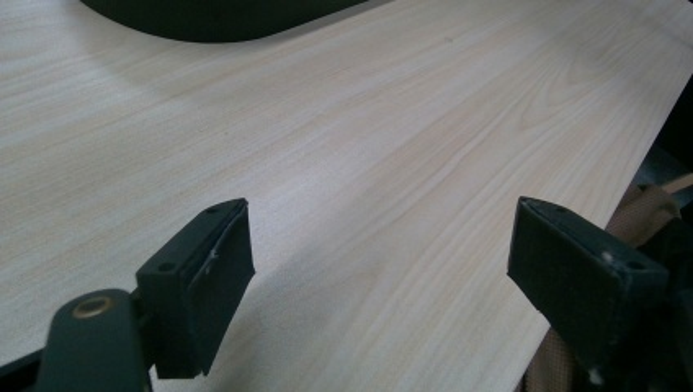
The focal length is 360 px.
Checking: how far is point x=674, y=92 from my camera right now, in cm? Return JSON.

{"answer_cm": 30.3}

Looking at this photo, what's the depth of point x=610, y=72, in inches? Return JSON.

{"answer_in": 11.4}

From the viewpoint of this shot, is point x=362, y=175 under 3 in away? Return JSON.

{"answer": false}

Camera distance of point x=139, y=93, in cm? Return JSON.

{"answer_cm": 16.0}

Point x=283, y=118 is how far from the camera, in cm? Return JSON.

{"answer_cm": 17.5}

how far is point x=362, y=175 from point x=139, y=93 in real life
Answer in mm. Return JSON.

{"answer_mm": 108}

